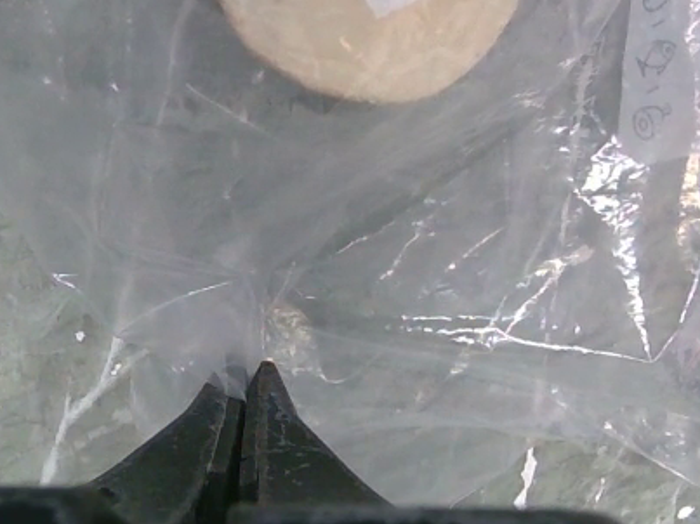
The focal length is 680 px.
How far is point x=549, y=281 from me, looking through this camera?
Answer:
237 millimeters
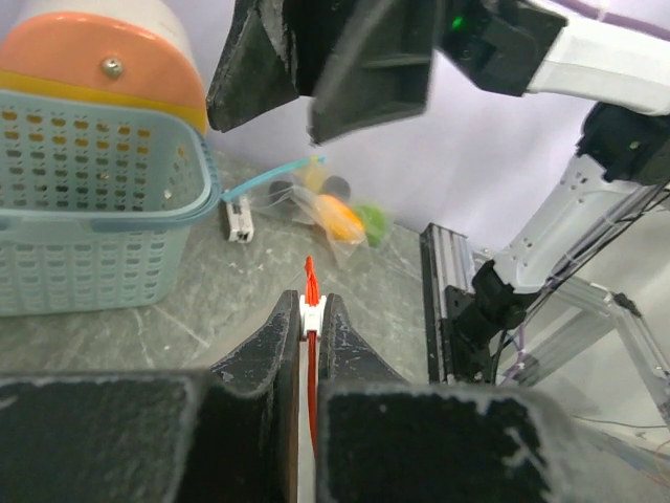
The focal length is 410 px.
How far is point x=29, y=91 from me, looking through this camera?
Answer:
453 millimeters
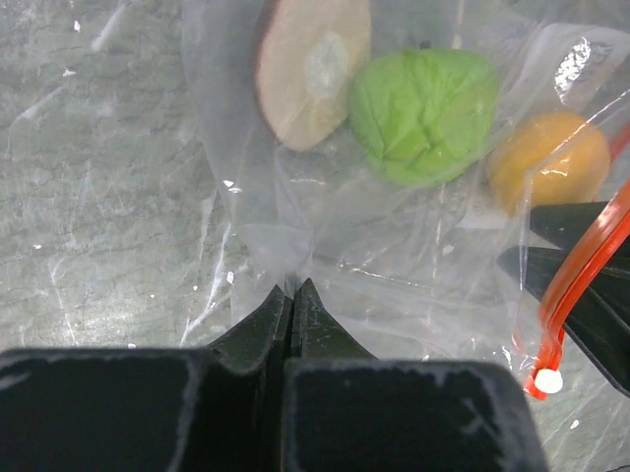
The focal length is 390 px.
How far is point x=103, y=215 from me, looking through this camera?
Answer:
193 millimeters
